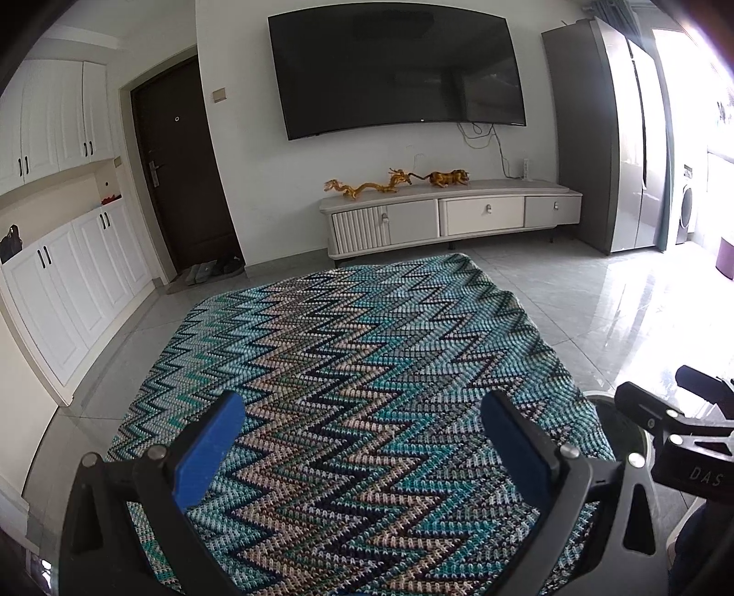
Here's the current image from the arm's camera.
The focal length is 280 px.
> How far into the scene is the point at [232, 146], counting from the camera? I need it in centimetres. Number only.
137.5
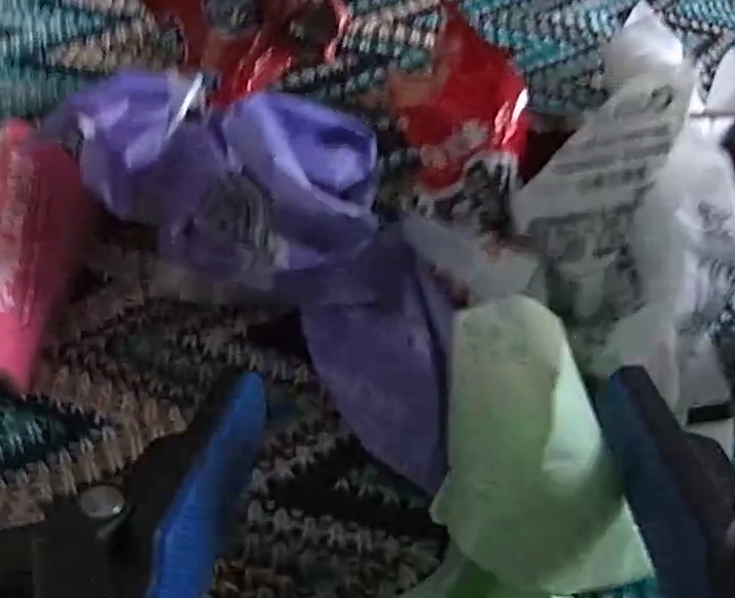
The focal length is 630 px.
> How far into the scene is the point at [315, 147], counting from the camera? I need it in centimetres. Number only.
13.5
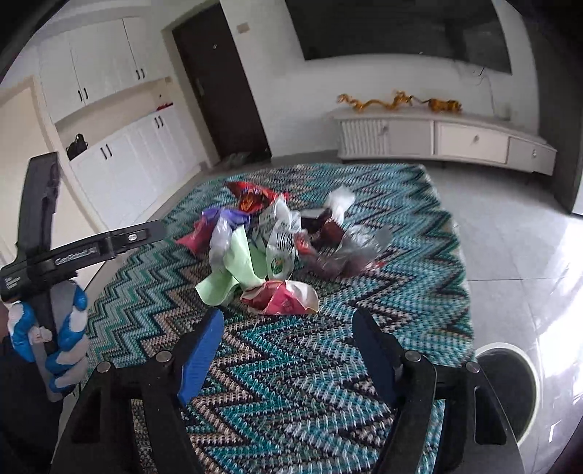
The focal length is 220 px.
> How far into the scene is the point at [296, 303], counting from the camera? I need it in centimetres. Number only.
19.9
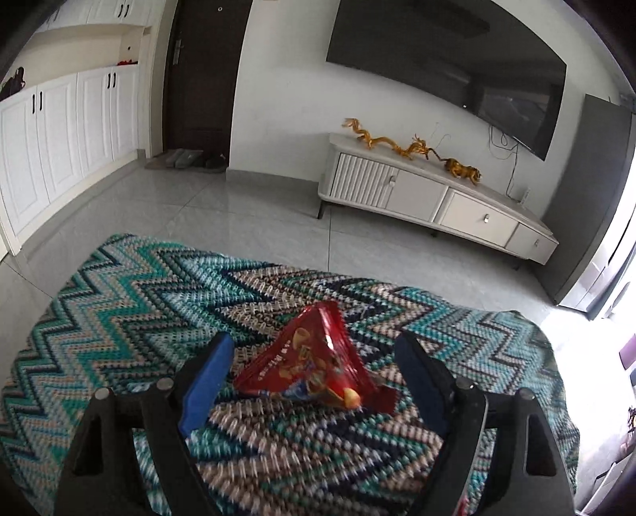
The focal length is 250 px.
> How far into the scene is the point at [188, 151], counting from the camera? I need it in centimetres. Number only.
163.3
